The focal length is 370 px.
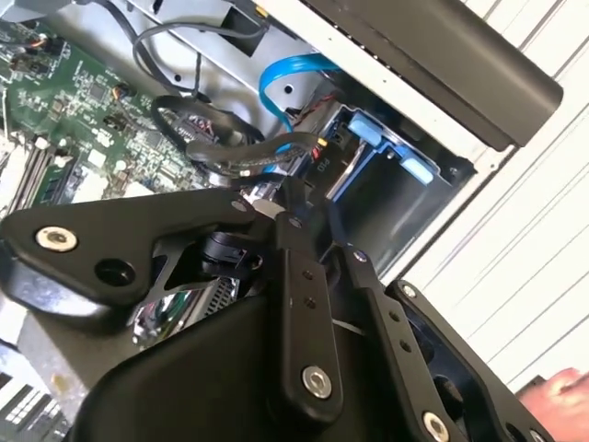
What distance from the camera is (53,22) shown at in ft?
0.99

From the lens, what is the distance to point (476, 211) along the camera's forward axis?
0.34m

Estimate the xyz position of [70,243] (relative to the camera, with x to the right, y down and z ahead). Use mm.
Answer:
(-44, 5, 71)

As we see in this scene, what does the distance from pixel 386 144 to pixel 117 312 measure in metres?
0.16

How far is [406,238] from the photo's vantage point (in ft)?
0.63

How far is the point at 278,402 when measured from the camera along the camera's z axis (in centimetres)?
6.2

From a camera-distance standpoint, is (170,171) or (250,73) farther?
(170,171)

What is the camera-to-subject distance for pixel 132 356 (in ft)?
0.21

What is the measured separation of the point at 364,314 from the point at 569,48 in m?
0.32

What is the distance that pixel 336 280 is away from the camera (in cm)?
11.8

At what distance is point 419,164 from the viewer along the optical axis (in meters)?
0.17

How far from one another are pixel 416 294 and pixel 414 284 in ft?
0.88

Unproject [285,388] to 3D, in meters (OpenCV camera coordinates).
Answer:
(-0.001, 0.029, 0.062)

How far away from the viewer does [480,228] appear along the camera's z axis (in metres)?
0.34

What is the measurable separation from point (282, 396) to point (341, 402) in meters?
0.01

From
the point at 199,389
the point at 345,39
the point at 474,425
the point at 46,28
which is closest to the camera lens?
the point at 199,389

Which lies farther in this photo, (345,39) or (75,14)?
(75,14)

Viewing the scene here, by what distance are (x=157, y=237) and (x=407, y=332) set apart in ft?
0.21

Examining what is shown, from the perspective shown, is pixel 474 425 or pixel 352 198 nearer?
pixel 474 425

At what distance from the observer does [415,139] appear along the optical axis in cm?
17.2

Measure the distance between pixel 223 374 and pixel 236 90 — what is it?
11.07 inches

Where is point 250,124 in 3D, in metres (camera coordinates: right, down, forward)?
(-0.037, -0.082, 0.316)

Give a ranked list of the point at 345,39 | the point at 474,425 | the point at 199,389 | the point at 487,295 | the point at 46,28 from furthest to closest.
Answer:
1. the point at 487,295
2. the point at 46,28
3. the point at 345,39
4. the point at 474,425
5. the point at 199,389
